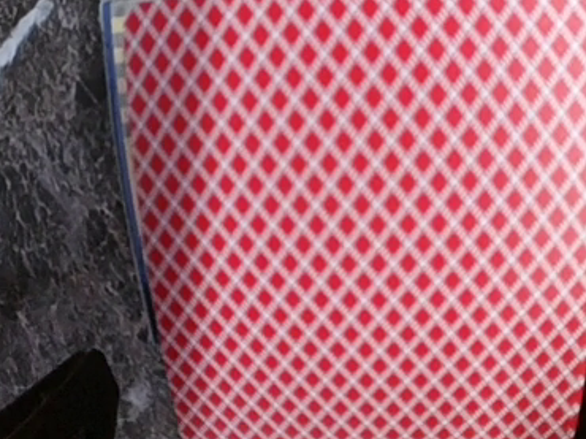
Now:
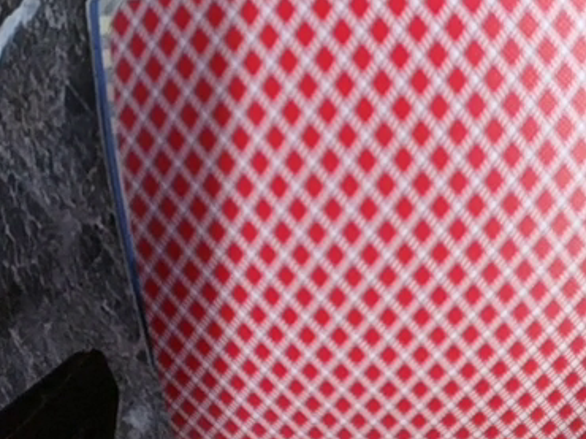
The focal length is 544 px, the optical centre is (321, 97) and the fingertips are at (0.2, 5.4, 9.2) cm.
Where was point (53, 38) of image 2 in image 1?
[65, 38]
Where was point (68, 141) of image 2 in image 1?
[78, 133]
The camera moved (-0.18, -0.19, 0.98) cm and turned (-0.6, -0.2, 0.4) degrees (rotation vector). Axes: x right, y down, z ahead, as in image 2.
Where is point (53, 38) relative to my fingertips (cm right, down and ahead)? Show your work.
Match in image 1: (65, 38)
Lens distortion: too large to triangulate
Depth by eye: about 10.0 cm
Right of the camera: about -5.4 cm
Down from the camera: about -1.2 cm
Offset = (right, down, depth) - fingertips = (-5.4, -1.2, 10.0) - (0.2, 5.4, 9.2) = (-5.6, -6.6, 0.8) cm
Between the fingers? no
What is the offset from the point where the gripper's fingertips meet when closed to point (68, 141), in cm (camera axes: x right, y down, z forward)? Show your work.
Match in image 1: (78, 133)
Lens distortion: large, but it has little effect on this depth
Without the rotation = (78, 133) rotated by (0.6, 0.2, -0.4) degrees = (81, 129)
Parallax in x = 81 - 68 = 13 px
Pixels from centre = 81 - 321 = -240 px
Depth = (focal length * move right - pixels from centre * move ahead) / parallax = (544 * (-0.18) - (-240) * 0.98) / 13 = (-97.92 - (-235.2)) / 13 = 137.28 / 13 = 10.6 cm
Right of the camera: about -5.4 cm
Down from the camera: about 0.9 cm
Offset = (right, down, depth) - fingertips = (-5.4, 0.9, 10.6) - (0.2, 5.4, 9.2) = (-5.6, -4.5, 1.4) cm
Between the fingers? no
